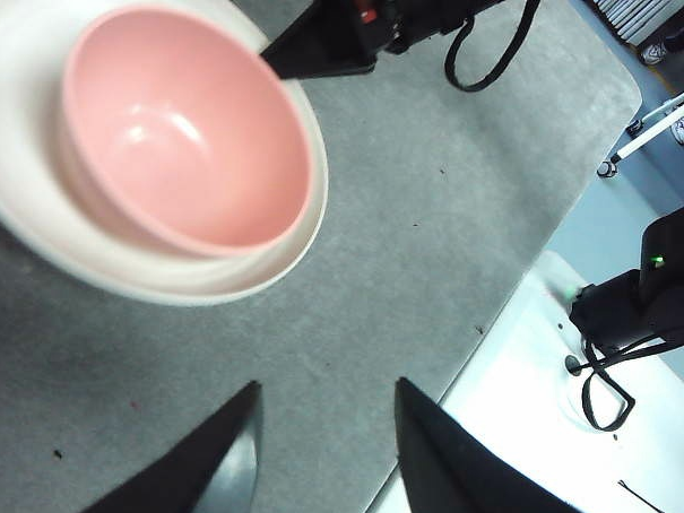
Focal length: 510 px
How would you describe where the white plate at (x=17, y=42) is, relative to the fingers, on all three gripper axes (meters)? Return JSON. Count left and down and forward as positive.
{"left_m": 0.158, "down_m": -0.089, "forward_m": 0.177}
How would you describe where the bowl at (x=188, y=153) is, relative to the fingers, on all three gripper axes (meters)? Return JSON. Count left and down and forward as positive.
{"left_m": 0.088, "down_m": -0.029, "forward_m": 0.213}
